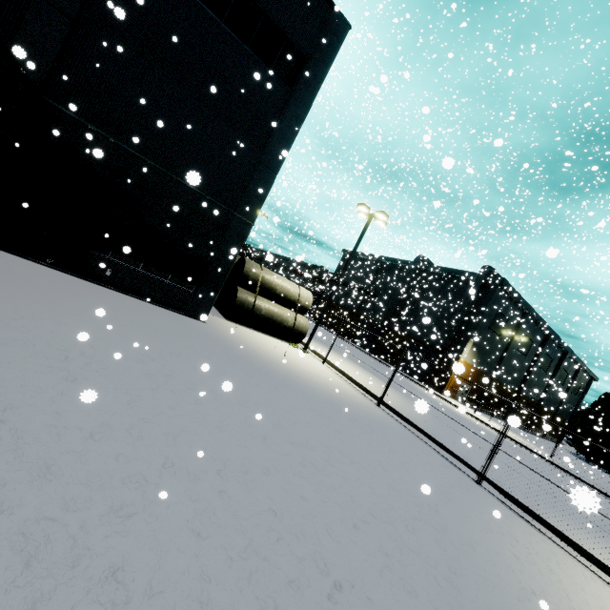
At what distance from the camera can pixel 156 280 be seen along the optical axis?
506 inches

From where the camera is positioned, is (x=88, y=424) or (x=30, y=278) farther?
(x=30, y=278)

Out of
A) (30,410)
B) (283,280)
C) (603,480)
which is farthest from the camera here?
(603,480)

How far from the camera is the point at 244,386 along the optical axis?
28.9 feet

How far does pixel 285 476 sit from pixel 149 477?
2406mm

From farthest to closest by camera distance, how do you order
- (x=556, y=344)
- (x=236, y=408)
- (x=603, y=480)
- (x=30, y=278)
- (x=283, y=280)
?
(x=556, y=344), (x=603, y=480), (x=283, y=280), (x=30, y=278), (x=236, y=408)

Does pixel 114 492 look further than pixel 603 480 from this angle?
No

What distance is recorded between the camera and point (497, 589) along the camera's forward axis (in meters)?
5.29

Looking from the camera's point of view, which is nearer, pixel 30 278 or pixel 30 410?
pixel 30 410

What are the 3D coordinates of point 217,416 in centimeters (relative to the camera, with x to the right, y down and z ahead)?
(-184, 234, 643)

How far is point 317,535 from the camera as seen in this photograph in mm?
4477

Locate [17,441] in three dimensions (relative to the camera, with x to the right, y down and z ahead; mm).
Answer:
(-3373, 1605, 3580)

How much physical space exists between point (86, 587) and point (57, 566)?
319 millimetres

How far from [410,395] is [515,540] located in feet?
58.9

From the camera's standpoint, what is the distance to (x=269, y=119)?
527 inches

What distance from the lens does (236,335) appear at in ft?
48.9

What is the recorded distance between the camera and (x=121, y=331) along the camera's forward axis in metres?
8.37

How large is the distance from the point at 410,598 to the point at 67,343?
24.5 feet

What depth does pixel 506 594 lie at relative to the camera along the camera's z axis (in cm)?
530

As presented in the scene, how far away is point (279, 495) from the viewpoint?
16.2 feet

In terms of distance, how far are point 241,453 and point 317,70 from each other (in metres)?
15.6

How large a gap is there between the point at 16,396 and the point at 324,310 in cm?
1647

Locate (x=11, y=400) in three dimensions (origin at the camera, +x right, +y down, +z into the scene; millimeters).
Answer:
(-3983, 1302, 4145)
